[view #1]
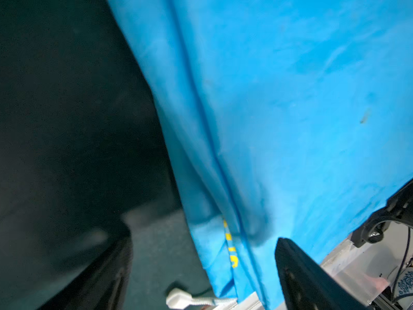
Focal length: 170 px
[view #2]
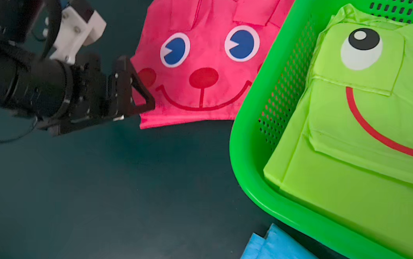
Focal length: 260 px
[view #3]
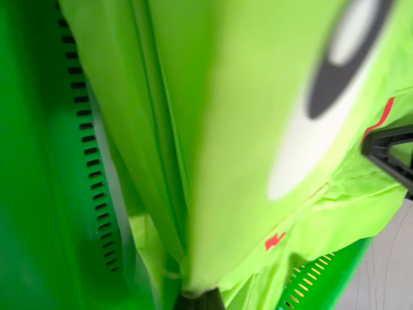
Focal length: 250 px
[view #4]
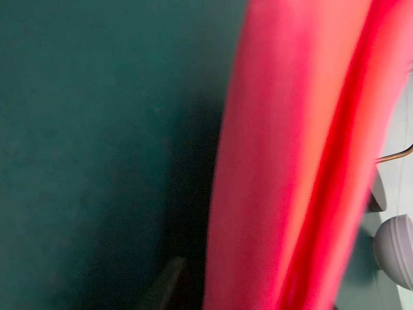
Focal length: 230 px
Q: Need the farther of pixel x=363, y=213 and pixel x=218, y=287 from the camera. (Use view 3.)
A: pixel x=363, y=213
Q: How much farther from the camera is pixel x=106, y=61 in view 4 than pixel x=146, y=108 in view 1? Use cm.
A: 5.5 centimeters
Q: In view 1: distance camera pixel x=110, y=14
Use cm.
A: approximately 5.7 centimeters
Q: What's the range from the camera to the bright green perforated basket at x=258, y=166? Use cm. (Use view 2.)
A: approximately 26.2 centimeters
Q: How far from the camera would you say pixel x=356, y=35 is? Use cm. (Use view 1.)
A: approximately 8.3 centimeters
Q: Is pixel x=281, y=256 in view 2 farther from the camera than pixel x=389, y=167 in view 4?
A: no
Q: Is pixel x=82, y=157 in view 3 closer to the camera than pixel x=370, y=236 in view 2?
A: yes
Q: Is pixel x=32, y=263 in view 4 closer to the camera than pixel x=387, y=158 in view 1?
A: yes
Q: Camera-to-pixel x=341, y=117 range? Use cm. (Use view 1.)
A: approximately 10.1 centimeters
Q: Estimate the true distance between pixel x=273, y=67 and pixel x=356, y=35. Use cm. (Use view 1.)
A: approximately 5.0 centimeters
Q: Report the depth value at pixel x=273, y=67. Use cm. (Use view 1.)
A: approximately 7.2 centimeters
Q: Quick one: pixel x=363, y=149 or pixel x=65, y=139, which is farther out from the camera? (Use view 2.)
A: pixel x=65, y=139
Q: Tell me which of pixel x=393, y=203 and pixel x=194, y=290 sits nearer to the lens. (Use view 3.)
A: pixel x=194, y=290
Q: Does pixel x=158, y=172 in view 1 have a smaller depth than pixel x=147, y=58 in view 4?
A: yes
